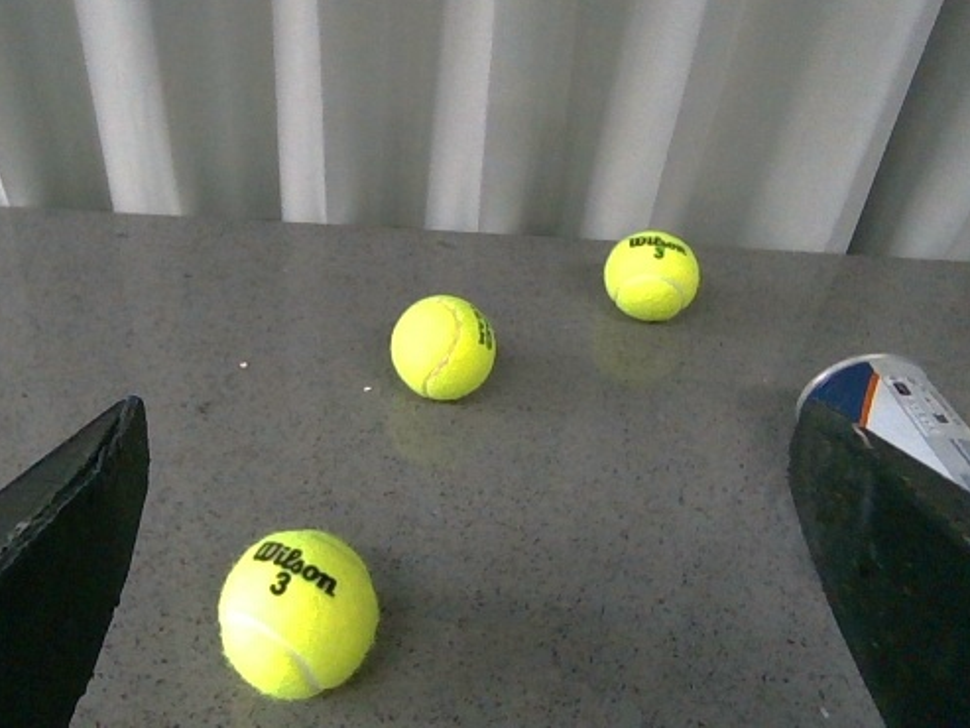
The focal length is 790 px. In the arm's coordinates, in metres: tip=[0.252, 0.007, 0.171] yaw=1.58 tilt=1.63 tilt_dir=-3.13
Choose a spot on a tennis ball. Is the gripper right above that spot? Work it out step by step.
Tennis ball: pixel (298, 610)
Where the gripper would land: below the picture
Error right in the picture ≈ -0.041 m
Error up in the picture ≈ 0.138 m
Picture right, in the arm's axes = (cos(yaw), sin(yaw)) = (cos(1.58), sin(1.58)) = (-0.009, 1.000)
Picture up, in the arm's axes = (-sin(yaw), cos(yaw)) = (-1.000, -0.009)
Move = error right × picture right + error up × picture up = -0.041 × (-0.009, 1.000) + 0.138 × (-1.000, -0.009) = (-0.138, -0.042) m
Target = tip + move = (0.252, 0.007) + (-0.138, -0.042) = (0.114, -0.035) m
Distance to move = √((-0.138)² + (-0.042)²) = 0.144 m
Lined up (within 0.02 m)? 0.144 ≥ 0.02, so no
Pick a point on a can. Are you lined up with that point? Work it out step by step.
Can: pixel (884, 392)
Where the gripper would land: below the picture
Error right in the picture ≈ 0.234 m
Error up in the picture ≈ 0.229 m
Picture right, in the arm's axes = (cos(yaw), sin(yaw)) = (cos(1.58), sin(1.58)) = (-0.009, 1.000)
Picture up, in the arm's axes = (-sin(yaw), cos(yaw)) = (-1.000, -0.009)
Move = error right × picture right + error up × picture up = 0.234 × (-0.009, 1.000) + 0.229 × (-1.000, -0.009) = (-0.231, 0.232) m
Target = tip + move = (0.252, 0.007) + (-0.231, 0.232) = (0.021, 0.239) m
Distance to move = √((-0.231)² + 0.232²) = 0.327 m
Lined up (within 0.02 m)? 0.327 ≥ 0.02, so no
